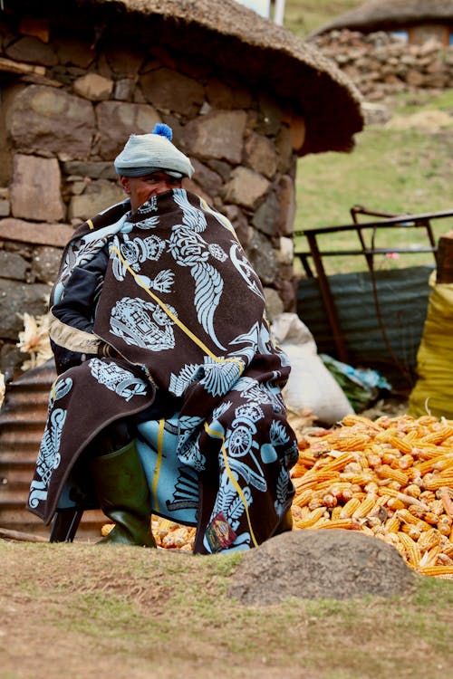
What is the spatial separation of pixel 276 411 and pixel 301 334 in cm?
351

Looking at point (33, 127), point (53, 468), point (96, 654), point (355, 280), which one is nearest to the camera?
point (96, 654)

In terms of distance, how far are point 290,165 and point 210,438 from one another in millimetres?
4238

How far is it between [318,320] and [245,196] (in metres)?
1.87

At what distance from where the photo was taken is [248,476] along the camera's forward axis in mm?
3098

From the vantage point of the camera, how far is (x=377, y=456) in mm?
4598

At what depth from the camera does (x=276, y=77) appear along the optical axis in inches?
255

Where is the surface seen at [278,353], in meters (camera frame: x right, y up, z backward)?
(0.18, -0.05, -3.53)

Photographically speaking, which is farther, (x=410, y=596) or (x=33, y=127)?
(x=33, y=127)

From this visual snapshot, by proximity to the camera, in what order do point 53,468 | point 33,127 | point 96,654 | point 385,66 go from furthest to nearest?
point 385,66 > point 33,127 > point 53,468 > point 96,654

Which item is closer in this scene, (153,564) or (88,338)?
(153,564)

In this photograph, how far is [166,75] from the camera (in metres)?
6.20

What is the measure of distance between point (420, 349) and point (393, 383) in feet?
4.85

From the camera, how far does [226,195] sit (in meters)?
6.45

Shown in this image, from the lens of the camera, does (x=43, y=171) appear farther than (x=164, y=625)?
Yes

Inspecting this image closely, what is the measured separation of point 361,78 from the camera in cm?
2464

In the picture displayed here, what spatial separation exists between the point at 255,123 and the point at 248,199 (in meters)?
0.51

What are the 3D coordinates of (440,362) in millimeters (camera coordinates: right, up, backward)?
(1345, -145, -6273)

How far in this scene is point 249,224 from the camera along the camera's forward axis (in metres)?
6.65

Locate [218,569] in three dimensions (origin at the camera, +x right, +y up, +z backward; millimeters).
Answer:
(-19, -573, -2492)

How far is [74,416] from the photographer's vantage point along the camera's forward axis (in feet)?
10.4

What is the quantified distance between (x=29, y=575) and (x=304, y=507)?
2.04 metres

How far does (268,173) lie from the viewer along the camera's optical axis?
265 inches
